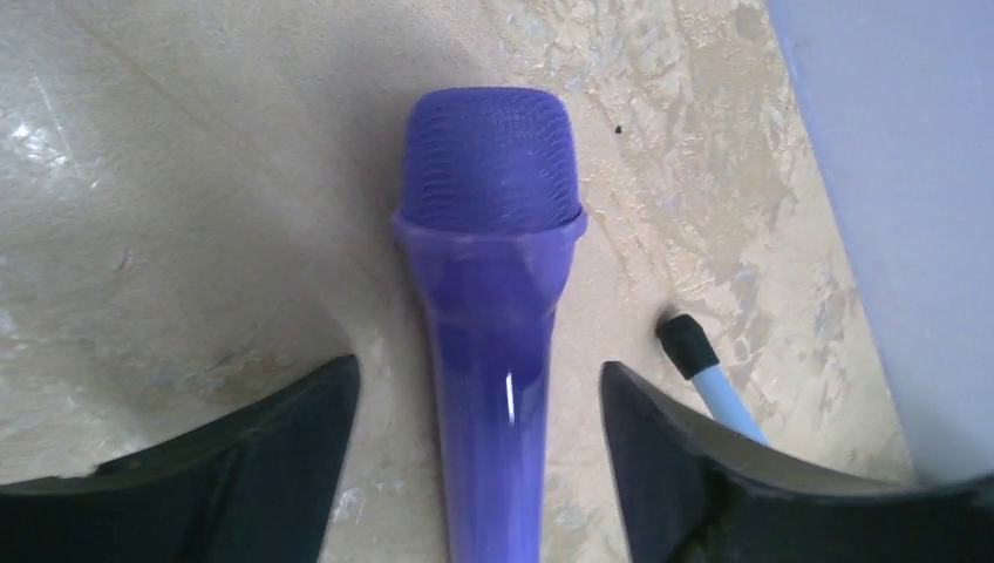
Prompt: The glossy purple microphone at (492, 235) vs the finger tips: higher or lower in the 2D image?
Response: Higher

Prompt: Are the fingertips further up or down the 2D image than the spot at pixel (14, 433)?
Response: Up

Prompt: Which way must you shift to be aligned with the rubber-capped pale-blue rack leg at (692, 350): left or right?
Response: Right

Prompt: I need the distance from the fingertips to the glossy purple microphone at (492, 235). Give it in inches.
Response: About 1.9 inches

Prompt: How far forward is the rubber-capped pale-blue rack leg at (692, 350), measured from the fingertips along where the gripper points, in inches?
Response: About 1.7 inches

